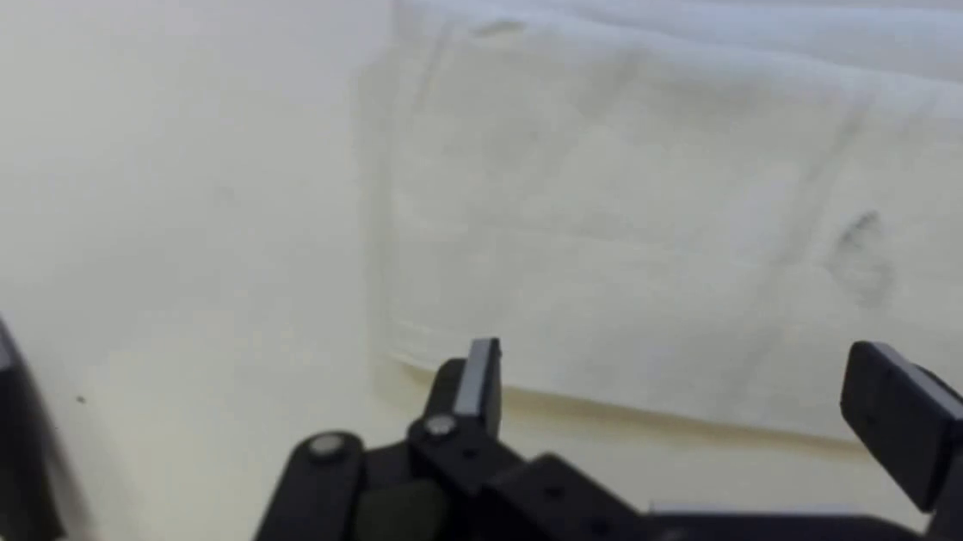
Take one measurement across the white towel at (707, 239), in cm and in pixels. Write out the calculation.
Physical span ≈ 14.2 cm
Endpoints: (677, 413), (741, 49)
Span in the image = √((741 − 677)² + (413 − 49)²) = 370 px
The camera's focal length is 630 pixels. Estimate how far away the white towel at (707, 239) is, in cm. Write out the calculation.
Depth = focal length × physical span / span in the image = 630 × 14.2 / 370 = 24.2 cm
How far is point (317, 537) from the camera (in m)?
0.088
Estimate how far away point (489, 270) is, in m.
0.250
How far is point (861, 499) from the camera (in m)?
0.270
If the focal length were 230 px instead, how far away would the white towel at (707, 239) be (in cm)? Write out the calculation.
Depth = focal length × physical span / span in the image = 230 × 14.2 / 370 = 8.8 cm
